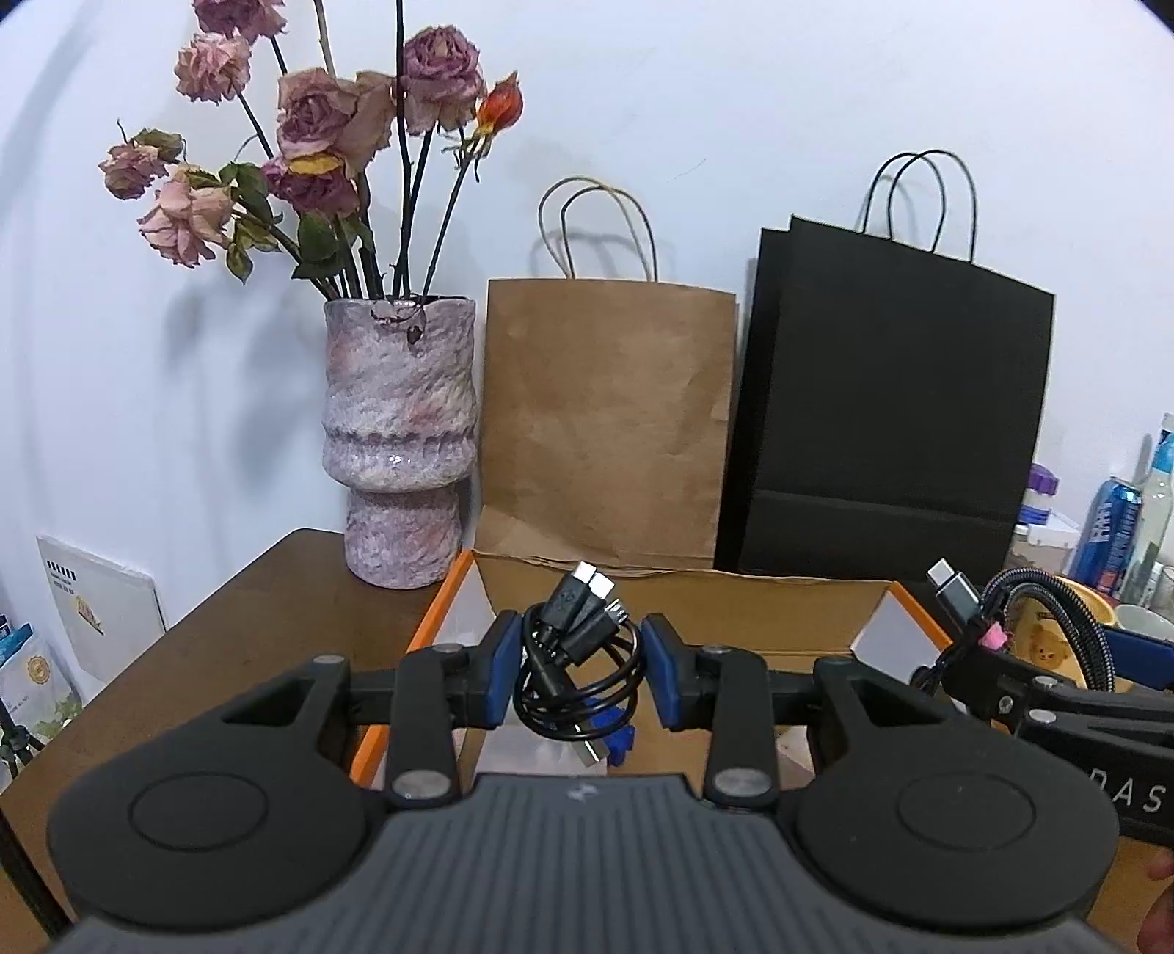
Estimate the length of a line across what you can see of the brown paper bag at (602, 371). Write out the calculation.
Real span ~ 20.7 cm
Opposite edges: (485, 362), (730, 382)
Span in the image = sqrt((730 - 485)**2 + (382 - 362)**2) = 246 px
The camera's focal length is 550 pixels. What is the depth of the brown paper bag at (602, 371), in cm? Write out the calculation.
Distance = focal length * real span / span in the image = 550 * 20.7 / 246 = 46.3 cm
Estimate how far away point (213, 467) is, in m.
0.58
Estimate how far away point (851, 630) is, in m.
0.40
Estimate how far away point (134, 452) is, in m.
0.59
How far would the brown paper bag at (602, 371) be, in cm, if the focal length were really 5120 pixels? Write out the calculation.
Distance = focal length * real span / span in the image = 5120 * 20.7 / 246 = 430.8 cm
